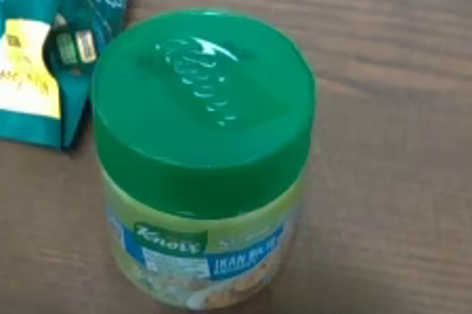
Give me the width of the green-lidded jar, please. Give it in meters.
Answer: 0.060 m
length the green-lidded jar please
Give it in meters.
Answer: 0.099 m
